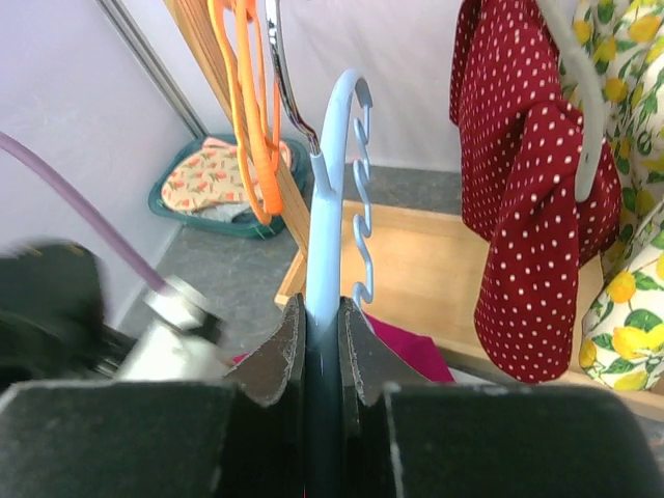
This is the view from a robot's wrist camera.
* **viewer distance to the spot at (167, 129):** 97 centimetres
* **which farther the spot at (424, 357) or the spot at (55, 98):** the spot at (55, 98)
* **the spot at (205, 142) depth:** 96 centimetres
* **nearer item, the spot at (447, 319) vs the spot at (168, 323):** the spot at (168, 323)
* **3D dist the spot at (167, 129) to the spot at (55, 98):** 26 centimetres
* **line length the spot at (424, 357) to the spot at (447, 319):** 17 centimetres
* **the spot at (603, 191) distance from viewpoint:** 24 centimetres
